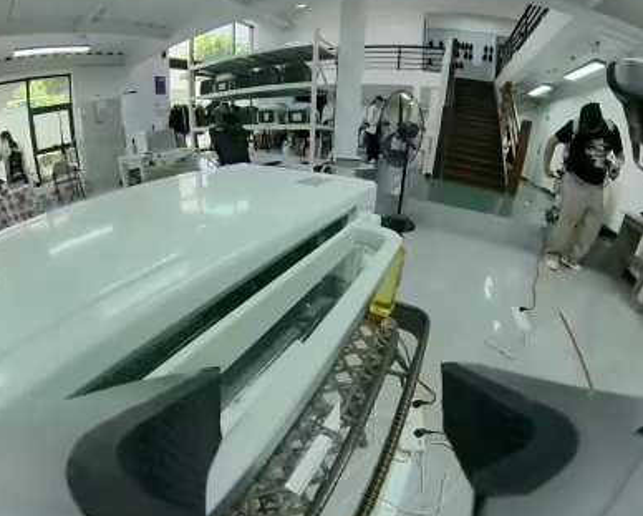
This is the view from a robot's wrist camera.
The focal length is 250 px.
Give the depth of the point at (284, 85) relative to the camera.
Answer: It's roughly 2.32 m from the lens.
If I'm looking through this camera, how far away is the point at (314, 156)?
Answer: It's 2.55 m away.
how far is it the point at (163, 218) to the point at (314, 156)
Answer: Roughly 2.58 m in a straight line.
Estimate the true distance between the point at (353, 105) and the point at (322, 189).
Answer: approx 2.88 m
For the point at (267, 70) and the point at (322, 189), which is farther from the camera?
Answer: The point at (267, 70) is further away.
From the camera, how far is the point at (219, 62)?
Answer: 2.54 m or so.
